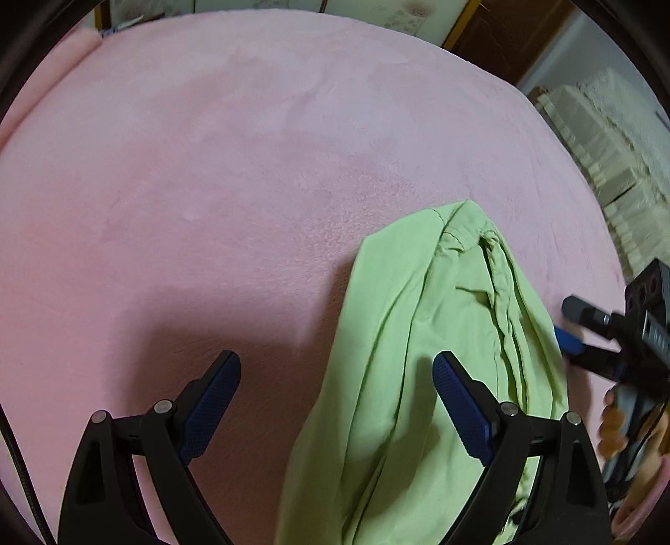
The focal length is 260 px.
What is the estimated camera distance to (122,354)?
10.8 centimetres

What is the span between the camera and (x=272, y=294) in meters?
0.14

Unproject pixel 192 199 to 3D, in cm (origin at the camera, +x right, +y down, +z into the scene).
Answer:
(-9.1, -5.4, 14.3)

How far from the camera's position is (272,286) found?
0.14 metres

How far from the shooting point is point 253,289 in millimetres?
135

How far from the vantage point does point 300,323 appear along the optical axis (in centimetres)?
13.6

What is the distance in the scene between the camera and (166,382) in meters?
0.11

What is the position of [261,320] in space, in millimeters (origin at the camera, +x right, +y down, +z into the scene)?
(-38, 20, 132)

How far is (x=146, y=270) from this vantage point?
126 mm

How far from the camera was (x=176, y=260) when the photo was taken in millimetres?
131

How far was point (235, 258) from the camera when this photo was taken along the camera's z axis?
0.14 meters

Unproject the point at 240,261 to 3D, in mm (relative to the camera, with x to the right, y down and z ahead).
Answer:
(-52, -12, 137)
